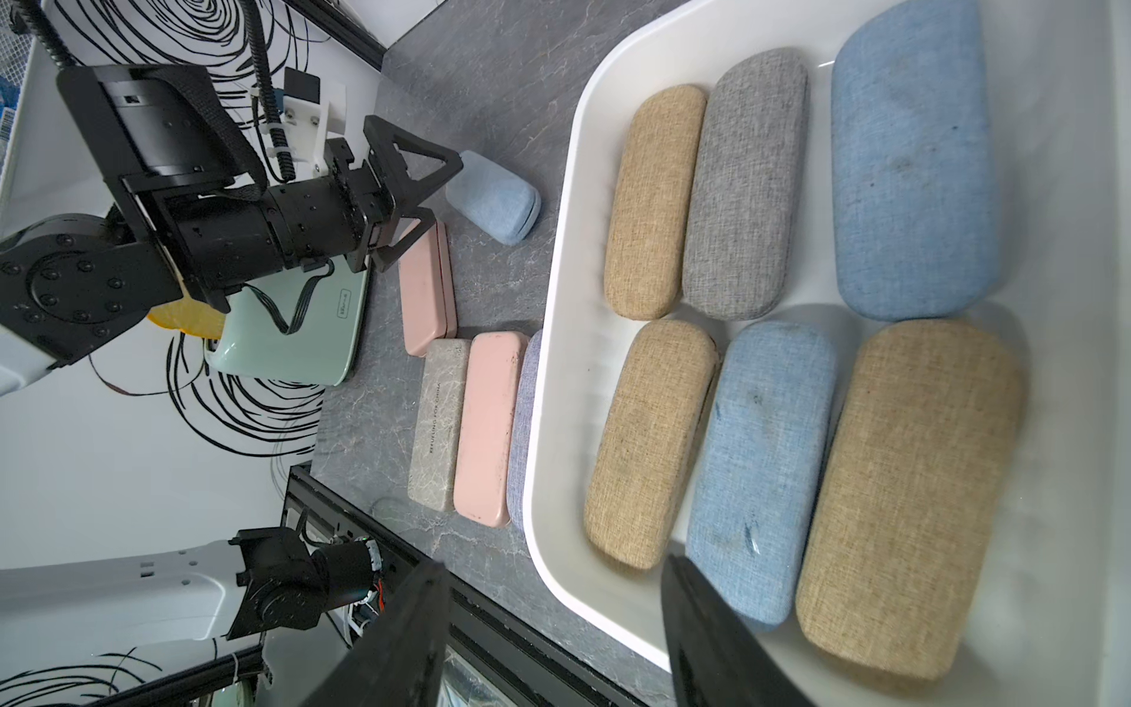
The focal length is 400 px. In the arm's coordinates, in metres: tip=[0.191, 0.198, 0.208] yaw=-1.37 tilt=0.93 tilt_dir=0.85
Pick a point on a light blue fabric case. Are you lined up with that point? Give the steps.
Light blue fabric case: at (763, 445)
Where the gripper would land if it went straight down: (742, 509)
Error right in the picture ~ 0.014 m
Error up in the picture ~ 0.033 m
Picture right, in the arm's axes = (cos(yaw), sin(yaw)) = (cos(-1.37), sin(-1.37)) = (0.199, -0.980)
Picture up, in the arm's axes = (-sin(yaw), cos(yaw)) = (0.980, 0.199)
Move = error right * picture right + error up * picture up = 0.014 * (0.199, -0.980) + 0.033 * (0.980, 0.199) = (0.035, -0.007) m
Target = tip + move = (0.191, 0.198) + (0.035, -0.007) = (0.226, 0.191) m
Length of the move = sqrt(0.035**2 + (-0.007)**2) = 0.036 m
Lined up (within 0.02 m)? 0.036 >= 0.02, so no
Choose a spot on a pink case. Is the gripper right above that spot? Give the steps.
Pink case: at (500, 347)
Where the gripper would land if it went straight down: (742, 509)
Error right in the picture ~ -0.200 m
Error up in the picture ~ 0.116 m
Picture right, in the arm's axes = (cos(yaw), sin(yaw)) = (cos(-1.37), sin(-1.37)) = (0.199, -0.980)
Picture up, in the arm's axes = (-sin(yaw), cos(yaw)) = (0.980, 0.199)
Move = error right * picture right + error up * picture up = -0.200 * (0.199, -0.980) + 0.116 * (0.980, 0.199) = (0.074, 0.219) m
Target = tip + move = (0.191, 0.198) + (0.074, 0.219) = (0.265, 0.417) m
Length of the move = sqrt(0.074**2 + 0.219**2) = 0.231 m
Lined up (within 0.02 m)? 0.231 >= 0.02, so no
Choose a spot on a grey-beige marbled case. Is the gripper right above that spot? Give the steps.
Grey-beige marbled case: at (445, 362)
Where the gripper would land if it went straight down: (742, 509)
Error right in the picture ~ -0.277 m
Error up in the picture ~ 0.113 m
Picture right, in the arm's axes = (cos(yaw), sin(yaw)) = (cos(-1.37), sin(-1.37)) = (0.199, -0.980)
Picture up, in the arm's axes = (-sin(yaw), cos(yaw)) = (0.980, 0.199)
Move = error right * picture right + error up * picture up = -0.277 * (0.199, -0.980) + 0.113 * (0.980, 0.199) = (0.056, 0.294) m
Target = tip + move = (0.191, 0.198) + (0.056, 0.294) = (0.247, 0.492) m
Length of the move = sqrt(0.056**2 + 0.294**2) = 0.299 m
Lined up (within 0.02 m)? 0.299 >= 0.02, so no
